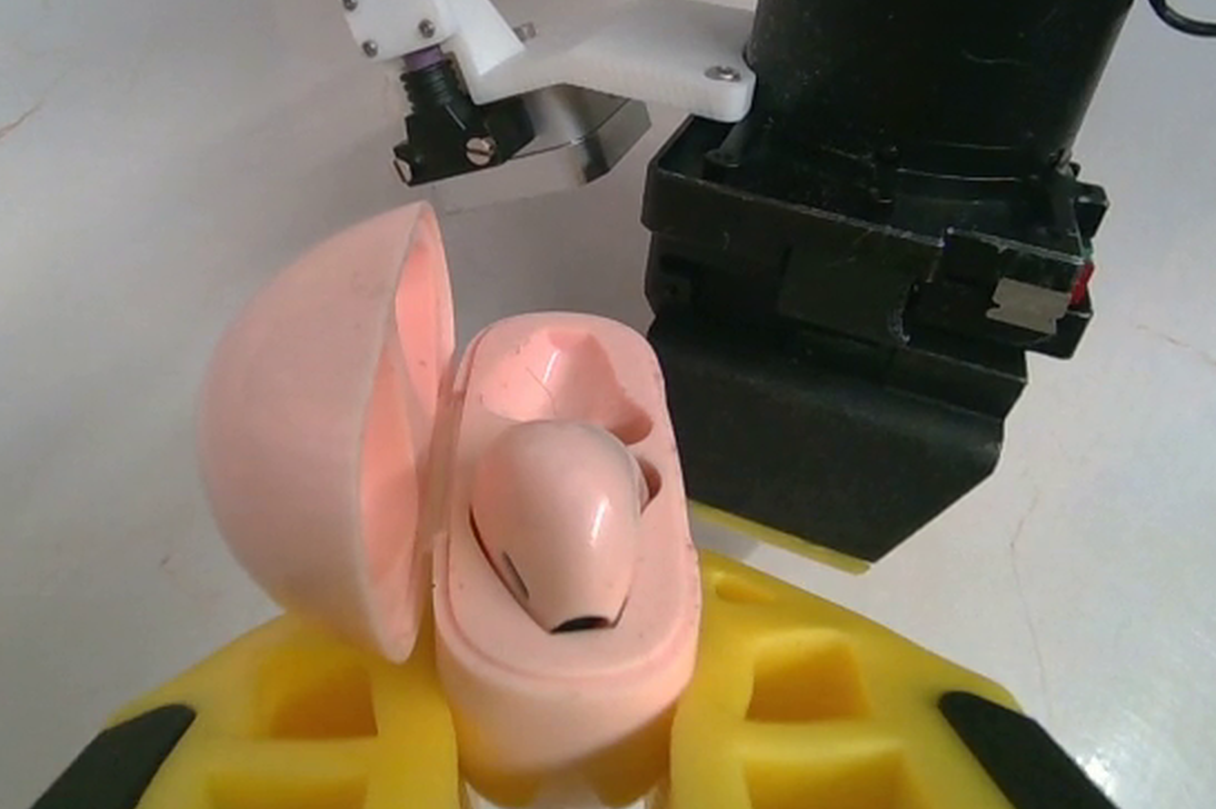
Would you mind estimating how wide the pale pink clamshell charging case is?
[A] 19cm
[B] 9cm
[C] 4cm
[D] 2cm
C

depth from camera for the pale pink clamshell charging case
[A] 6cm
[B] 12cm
A

